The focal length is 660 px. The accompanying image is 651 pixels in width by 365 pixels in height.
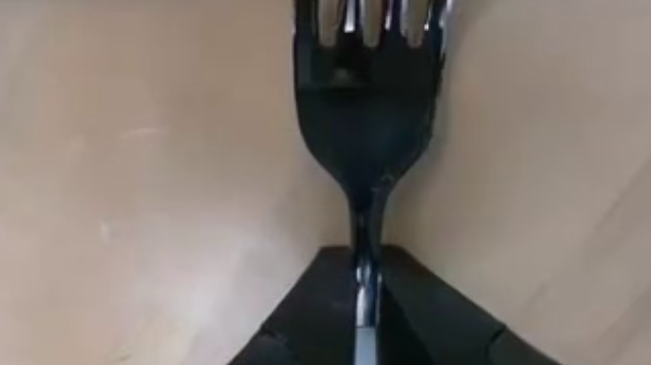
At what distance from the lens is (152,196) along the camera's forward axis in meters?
0.102

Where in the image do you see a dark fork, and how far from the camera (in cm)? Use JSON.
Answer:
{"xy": [372, 98], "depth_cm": 8.8}

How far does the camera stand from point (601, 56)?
0.304 feet

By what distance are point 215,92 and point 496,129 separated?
4.1 centimetres

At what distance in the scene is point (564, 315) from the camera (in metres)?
0.113

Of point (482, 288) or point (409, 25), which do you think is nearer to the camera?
point (409, 25)

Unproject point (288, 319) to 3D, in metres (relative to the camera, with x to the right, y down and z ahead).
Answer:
(-0.004, 0.016, 0.078)

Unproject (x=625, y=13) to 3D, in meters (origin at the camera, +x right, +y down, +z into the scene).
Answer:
(0.040, -0.023, 0.090)

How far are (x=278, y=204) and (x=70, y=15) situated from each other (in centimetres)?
4.1

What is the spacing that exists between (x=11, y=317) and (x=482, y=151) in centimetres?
8.4

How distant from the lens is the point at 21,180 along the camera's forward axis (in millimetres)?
100

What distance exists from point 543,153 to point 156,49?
59mm

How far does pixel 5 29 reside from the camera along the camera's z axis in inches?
3.52

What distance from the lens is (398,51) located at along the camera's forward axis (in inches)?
3.40

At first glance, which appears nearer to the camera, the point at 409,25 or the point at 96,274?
the point at 409,25

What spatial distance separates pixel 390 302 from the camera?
0.084 m

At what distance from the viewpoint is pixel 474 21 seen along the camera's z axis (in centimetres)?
8.8
